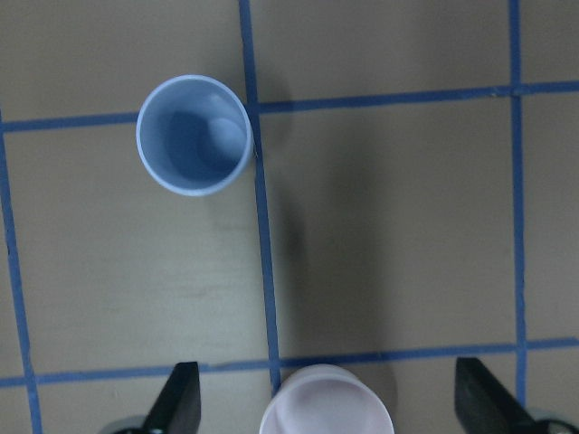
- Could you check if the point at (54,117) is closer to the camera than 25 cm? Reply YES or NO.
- NO
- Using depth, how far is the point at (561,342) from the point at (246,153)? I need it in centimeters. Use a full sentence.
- The point at (561,342) and the point at (246,153) sit about 35 cm from each other.
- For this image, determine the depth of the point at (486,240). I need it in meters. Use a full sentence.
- The estimated depth of the point at (486,240) from the camera is 0.40 m.
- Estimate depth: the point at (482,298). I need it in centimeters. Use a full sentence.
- The range from the camera to the point at (482,298) is 40 cm.
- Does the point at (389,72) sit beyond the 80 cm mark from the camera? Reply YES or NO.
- NO
